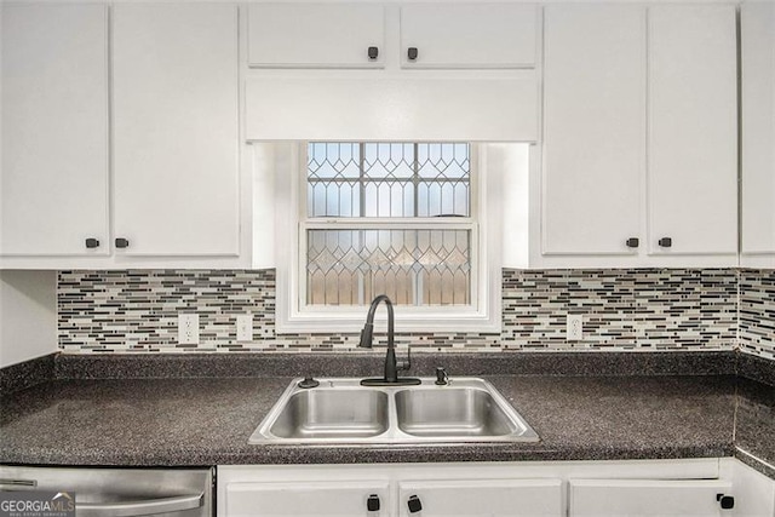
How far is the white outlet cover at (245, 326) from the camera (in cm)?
196.5
